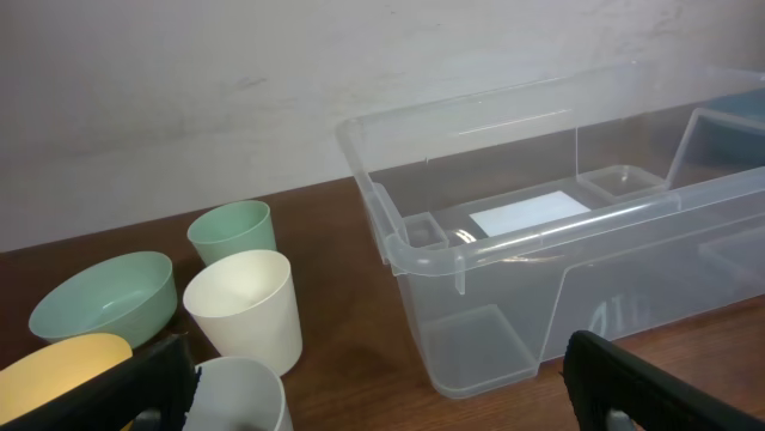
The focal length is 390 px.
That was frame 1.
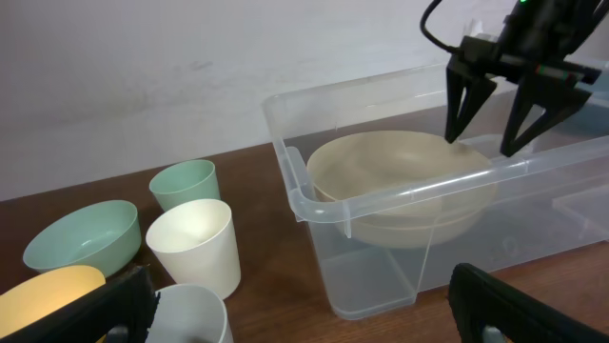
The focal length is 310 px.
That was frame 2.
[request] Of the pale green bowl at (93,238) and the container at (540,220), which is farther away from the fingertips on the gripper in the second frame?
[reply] the pale green bowl
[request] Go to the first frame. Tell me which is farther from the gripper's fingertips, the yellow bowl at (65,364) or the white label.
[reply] the white label
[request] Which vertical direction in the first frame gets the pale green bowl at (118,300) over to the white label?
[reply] up
